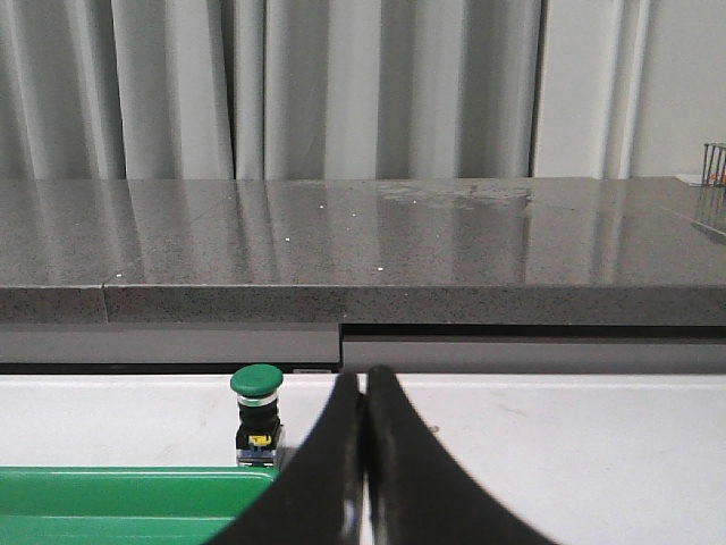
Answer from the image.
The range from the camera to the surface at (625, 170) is 102.9 centimeters.
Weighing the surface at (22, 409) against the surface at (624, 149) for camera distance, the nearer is the surface at (22, 409).
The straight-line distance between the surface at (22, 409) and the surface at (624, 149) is 99.3 centimeters.
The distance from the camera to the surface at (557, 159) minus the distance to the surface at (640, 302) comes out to 52.1 centimeters.
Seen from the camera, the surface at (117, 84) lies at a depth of 106.8 centimeters.
